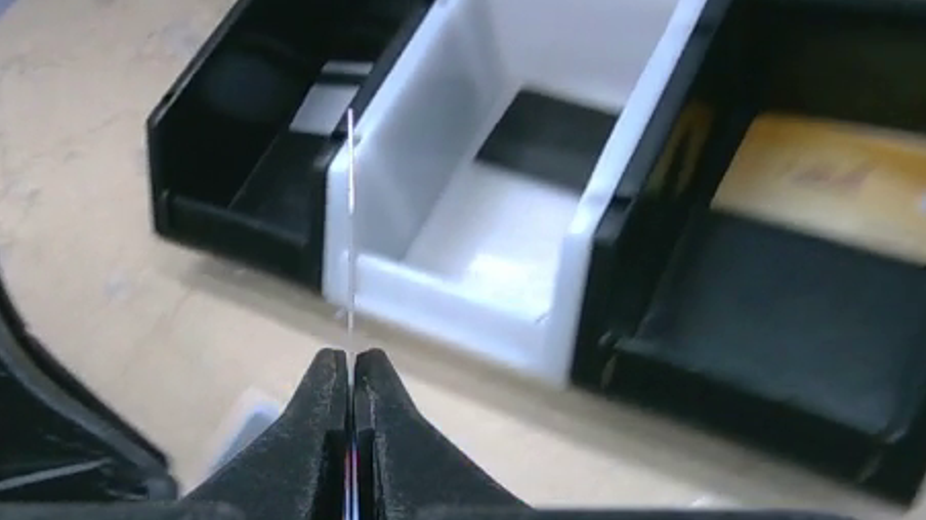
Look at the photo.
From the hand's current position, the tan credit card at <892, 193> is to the right.
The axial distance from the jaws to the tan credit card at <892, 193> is 0.159 meters.
